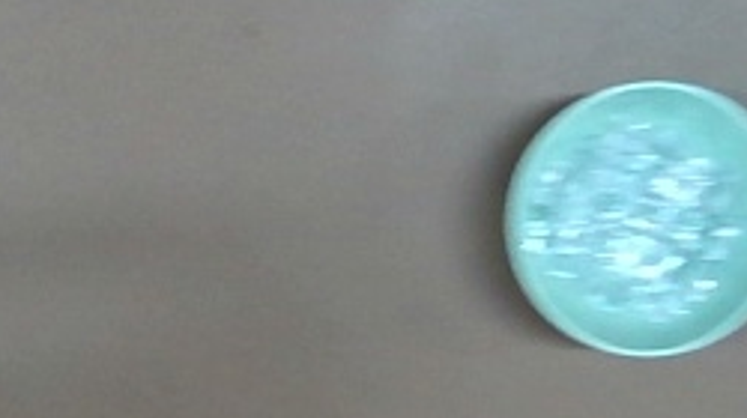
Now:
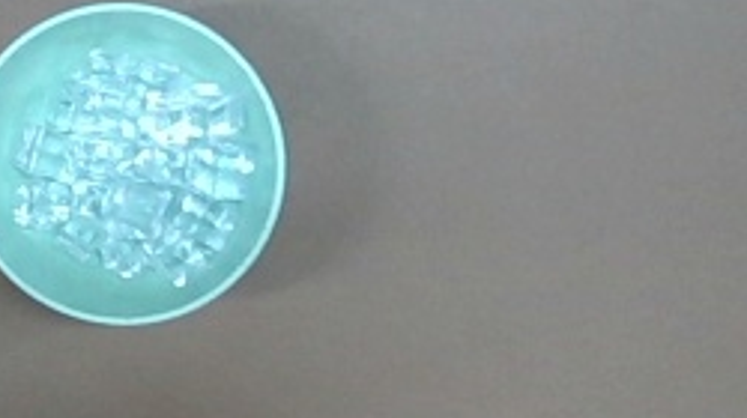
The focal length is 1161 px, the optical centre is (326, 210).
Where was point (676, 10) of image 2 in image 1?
out of view
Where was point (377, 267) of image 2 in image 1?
out of view
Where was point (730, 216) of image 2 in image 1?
out of view
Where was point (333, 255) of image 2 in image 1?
out of view
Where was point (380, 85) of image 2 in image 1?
out of view
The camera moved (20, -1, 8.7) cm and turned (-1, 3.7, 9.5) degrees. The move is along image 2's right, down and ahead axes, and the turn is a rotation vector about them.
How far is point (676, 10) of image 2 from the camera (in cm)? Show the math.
Match in image 1: out of view, so can't triangulate
Depth: about 53.9 cm
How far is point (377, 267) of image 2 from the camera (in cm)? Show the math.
Match in image 1: out of view, so can't triangulate
Depth: about 54.6 cm
